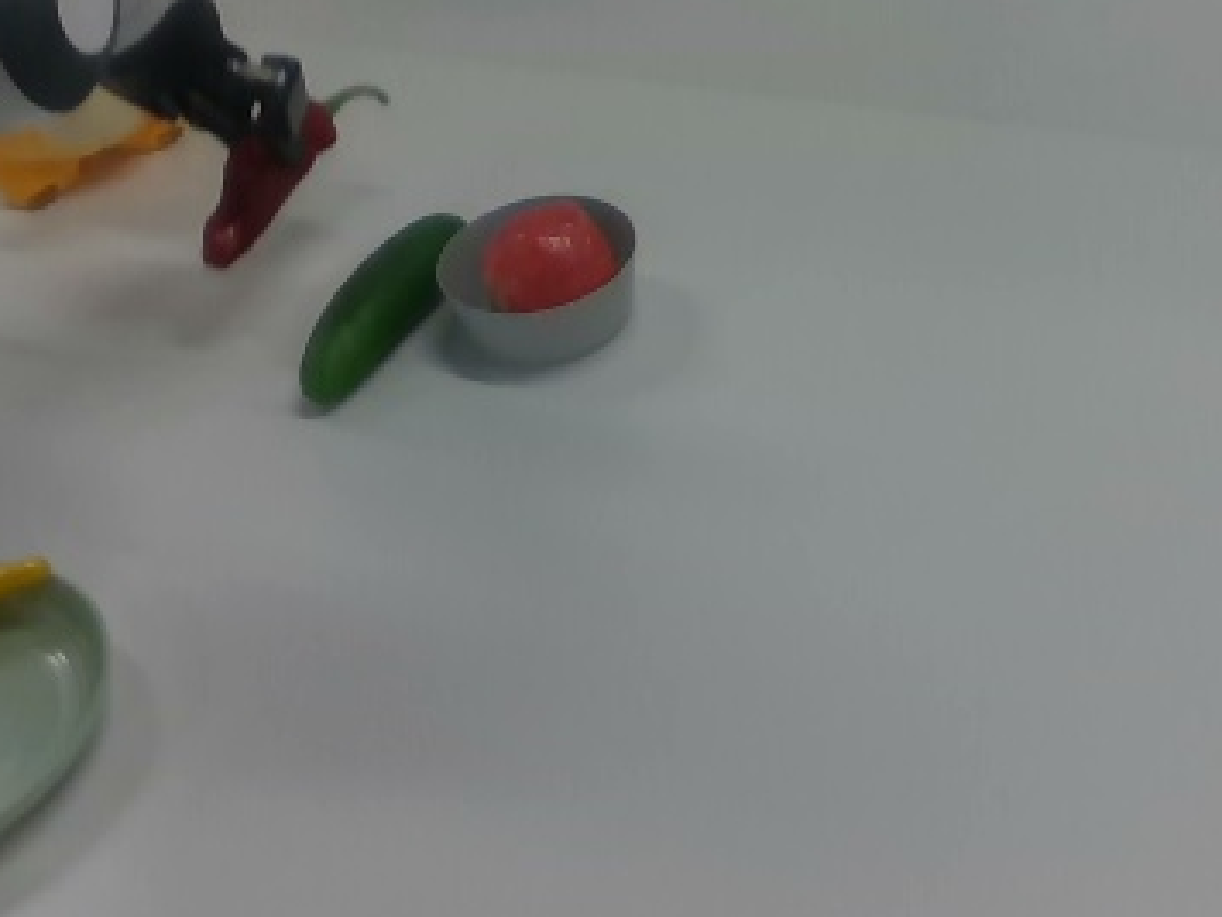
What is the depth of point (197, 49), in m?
1.153
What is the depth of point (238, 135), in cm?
128.5
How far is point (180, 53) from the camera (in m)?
1.144
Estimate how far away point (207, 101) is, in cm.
119.2
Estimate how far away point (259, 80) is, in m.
1.181
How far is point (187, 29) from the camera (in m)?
1.142
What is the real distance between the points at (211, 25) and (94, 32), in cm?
16.1
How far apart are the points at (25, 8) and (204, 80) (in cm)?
22.5
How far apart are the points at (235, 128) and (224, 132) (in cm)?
1.0
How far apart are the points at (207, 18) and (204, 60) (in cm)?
2.3
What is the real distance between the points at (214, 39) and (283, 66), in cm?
4.2
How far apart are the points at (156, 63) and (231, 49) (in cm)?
5.3
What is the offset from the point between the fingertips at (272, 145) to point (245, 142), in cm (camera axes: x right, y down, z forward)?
-1.8, -0.2, 0.4
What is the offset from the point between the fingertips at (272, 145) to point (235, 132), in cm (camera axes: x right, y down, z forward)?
-2.2, -0.8, -0.7
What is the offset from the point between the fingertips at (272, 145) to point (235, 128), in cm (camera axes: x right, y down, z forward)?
-2.2, -1.0, -0.7
